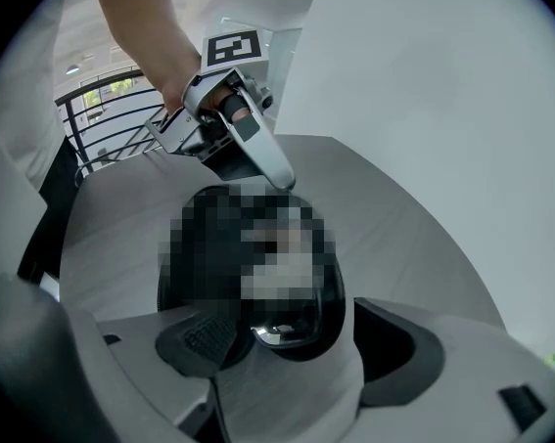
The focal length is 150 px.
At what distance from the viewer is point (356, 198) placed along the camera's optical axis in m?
0.287

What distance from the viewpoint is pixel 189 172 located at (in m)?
0.226

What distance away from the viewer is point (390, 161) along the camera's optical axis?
41.5cm

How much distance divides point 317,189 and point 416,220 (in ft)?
0.986

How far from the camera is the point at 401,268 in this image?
0.645ft

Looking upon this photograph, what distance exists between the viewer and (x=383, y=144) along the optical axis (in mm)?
411

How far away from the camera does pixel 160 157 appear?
0.769 feet

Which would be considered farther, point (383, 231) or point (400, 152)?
point (400, 152)

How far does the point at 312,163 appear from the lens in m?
0.333

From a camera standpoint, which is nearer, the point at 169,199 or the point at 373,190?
the point at 169,199

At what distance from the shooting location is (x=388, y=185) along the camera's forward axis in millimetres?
377

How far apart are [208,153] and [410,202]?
1.735 ft

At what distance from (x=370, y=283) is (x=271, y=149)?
20.8cm

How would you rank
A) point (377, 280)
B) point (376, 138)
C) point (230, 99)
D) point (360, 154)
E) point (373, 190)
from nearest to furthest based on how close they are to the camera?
point (230, 99) → point (377, 280) → point (373, 190) → point (376, 138) → point (360, 154)

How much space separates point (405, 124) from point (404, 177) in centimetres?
18.0

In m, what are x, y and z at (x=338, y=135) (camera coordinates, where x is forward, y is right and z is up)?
(0.538, 0.249, 0.366)

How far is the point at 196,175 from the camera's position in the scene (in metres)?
0.224

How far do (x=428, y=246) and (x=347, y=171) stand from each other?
0.921 feet

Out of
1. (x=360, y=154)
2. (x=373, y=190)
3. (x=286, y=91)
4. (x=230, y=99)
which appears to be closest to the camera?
(x=230, y=99)

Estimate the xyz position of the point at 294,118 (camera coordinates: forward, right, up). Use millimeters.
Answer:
(685, 79, 544)

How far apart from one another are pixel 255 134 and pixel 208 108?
2.28 inches

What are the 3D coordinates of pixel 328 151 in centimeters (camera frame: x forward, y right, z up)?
(41.5, 15.5, 22.0)

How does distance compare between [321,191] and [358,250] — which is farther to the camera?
[321,191]
